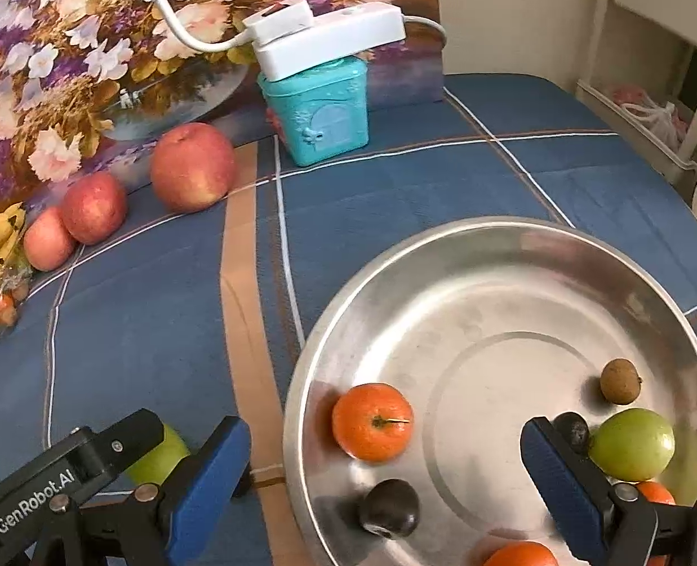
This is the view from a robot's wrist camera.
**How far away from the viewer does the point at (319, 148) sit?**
I'd say 28.5cm.

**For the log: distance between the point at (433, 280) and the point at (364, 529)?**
The distance is about 13.7cm.

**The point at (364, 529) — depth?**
12.7cm from the camera.

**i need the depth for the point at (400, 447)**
It's 14.0cm away.

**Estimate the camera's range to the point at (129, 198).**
It's about 33.3cm away.

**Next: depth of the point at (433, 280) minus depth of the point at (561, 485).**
Around 12.3cm deeper.

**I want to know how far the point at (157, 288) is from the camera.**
Close to 23.6cm.

